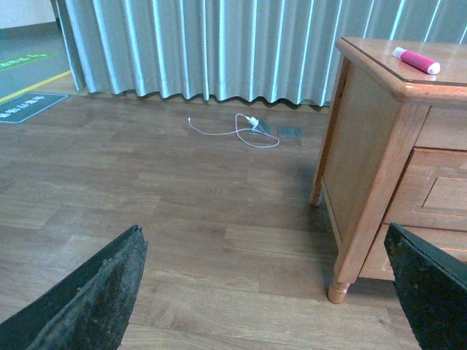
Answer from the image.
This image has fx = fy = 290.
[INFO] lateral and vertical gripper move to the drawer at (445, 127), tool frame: 29 cm right, 7 cm down
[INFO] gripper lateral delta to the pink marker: 26 cm right
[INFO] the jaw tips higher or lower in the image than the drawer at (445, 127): lower
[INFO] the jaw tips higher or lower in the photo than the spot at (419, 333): higher
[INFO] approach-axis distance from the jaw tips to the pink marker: 35 cm
